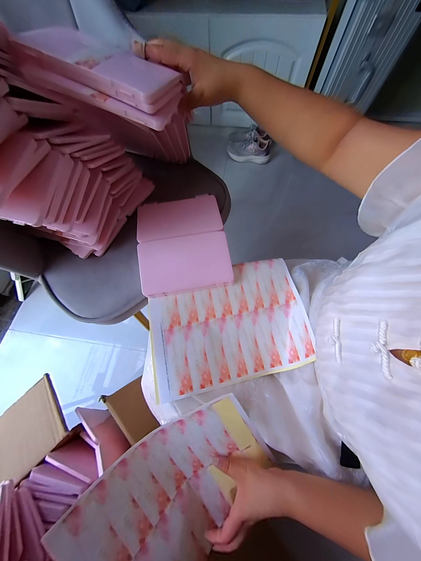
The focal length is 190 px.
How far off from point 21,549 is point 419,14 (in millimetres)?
1653

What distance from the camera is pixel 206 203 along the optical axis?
1.382 ft

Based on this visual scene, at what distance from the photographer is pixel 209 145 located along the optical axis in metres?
1.199

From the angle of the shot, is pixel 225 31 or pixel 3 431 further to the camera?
pixel 225 31

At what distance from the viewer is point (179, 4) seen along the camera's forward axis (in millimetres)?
948

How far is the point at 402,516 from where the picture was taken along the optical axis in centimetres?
15.2

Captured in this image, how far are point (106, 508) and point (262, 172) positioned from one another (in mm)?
1432

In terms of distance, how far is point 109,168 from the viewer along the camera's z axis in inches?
13.86

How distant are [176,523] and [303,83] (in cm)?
177.8

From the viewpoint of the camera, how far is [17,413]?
1.441ft

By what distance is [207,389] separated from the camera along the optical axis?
30.5 centimetres

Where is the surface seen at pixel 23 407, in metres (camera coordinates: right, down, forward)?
(-0.456, 0.310, 0.454)

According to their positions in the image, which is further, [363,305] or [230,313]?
[230,313]

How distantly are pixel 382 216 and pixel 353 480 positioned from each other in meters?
0.399

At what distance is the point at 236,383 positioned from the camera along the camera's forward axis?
1.056 feet

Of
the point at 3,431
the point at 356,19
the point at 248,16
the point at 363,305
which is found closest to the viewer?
the point at 363,305

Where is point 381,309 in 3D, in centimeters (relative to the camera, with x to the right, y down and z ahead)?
(17.8, 3.0, 19.4)

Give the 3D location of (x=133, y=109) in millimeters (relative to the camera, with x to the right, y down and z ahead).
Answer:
(-98, -219, 238)

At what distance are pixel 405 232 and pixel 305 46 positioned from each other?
127.8 centimetres

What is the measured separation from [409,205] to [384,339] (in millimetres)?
146

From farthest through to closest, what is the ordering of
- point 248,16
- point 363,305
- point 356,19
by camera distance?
point 248,16 > point 356,19 > point 363,305

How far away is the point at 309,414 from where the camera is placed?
0.292m
